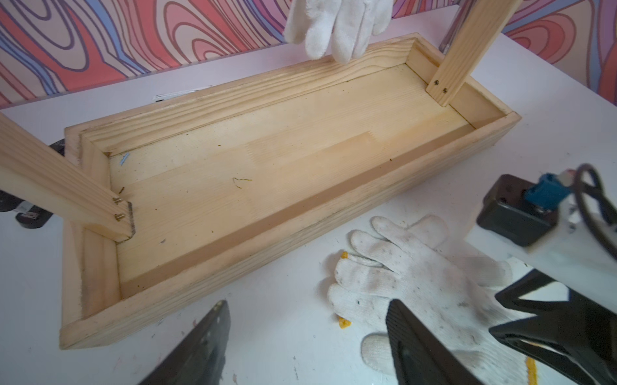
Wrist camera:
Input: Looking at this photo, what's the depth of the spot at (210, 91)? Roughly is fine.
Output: approximately 31 centimeters
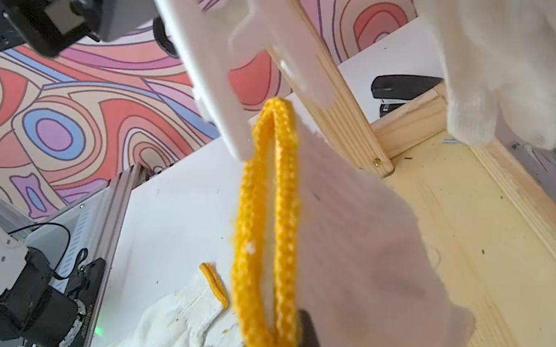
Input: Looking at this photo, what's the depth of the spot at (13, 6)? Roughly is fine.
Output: approximately 13 centimeters
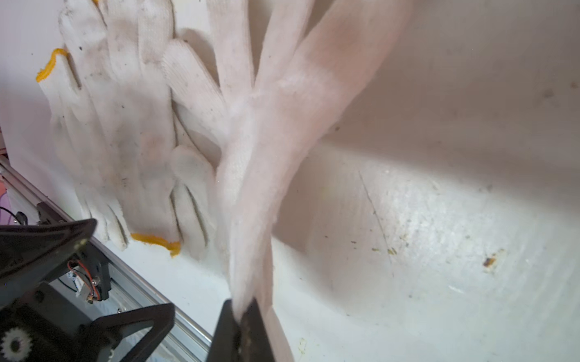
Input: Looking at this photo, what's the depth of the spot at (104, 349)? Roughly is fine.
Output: approximately 18 centimeters
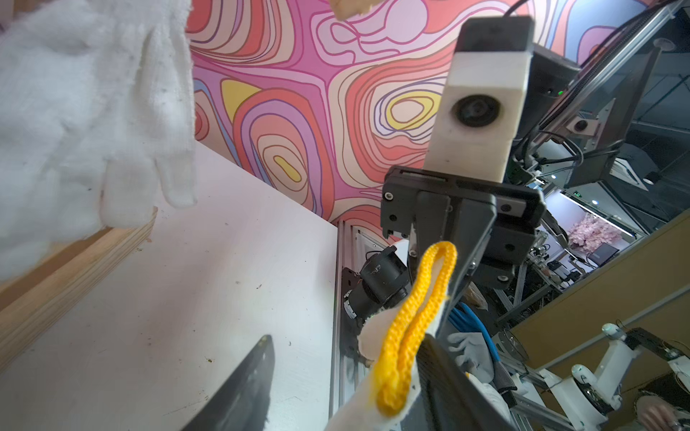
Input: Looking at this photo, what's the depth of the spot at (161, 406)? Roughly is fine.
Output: approximately 24 centimeters
